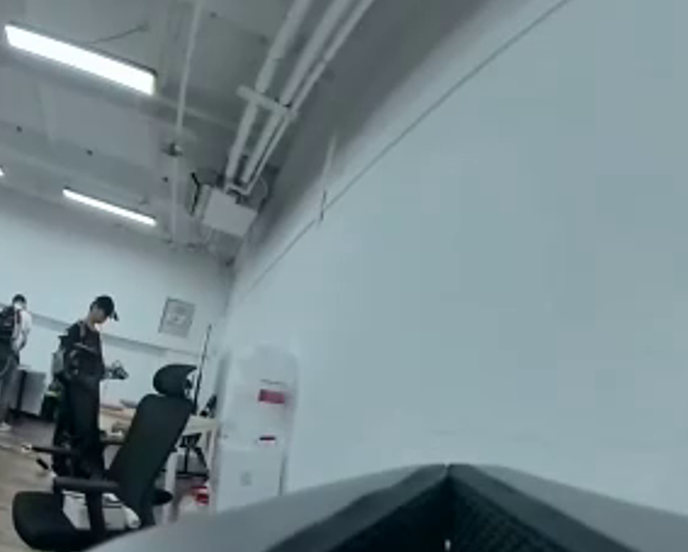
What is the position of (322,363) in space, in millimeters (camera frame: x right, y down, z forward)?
(-98, 366, 1534)

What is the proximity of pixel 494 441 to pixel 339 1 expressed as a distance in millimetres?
1800

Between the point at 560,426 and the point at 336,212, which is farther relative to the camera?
the point at 336,212

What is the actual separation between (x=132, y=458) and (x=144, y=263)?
448.2 centimetres

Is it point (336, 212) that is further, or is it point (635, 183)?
point (336, 212)

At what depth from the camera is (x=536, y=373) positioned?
0.567 metres

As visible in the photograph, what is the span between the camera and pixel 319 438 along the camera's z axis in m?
1.361

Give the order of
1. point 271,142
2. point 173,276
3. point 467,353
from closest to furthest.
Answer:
point 467,353 < point 271,142 < point 173,276

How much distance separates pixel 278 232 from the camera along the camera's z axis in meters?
3.266

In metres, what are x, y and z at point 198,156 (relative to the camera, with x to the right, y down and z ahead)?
(-1.622, -1.285, 3.966)

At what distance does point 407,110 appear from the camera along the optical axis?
1.460 meters

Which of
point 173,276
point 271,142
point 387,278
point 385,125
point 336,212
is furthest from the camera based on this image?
point 173,276

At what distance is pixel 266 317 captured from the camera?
9.349 ft

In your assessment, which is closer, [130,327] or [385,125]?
[385,125]

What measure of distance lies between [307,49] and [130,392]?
208.50 inches

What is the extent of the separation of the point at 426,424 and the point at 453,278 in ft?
1.192

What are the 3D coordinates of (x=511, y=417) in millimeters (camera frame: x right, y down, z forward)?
(296, 262, 588)

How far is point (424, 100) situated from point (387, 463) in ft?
4.187

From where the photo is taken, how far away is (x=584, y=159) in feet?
1.913

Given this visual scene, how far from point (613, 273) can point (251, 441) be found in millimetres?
1641

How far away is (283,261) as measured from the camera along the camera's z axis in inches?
109.62

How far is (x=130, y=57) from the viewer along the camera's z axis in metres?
2.875

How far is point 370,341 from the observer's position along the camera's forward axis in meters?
1.188
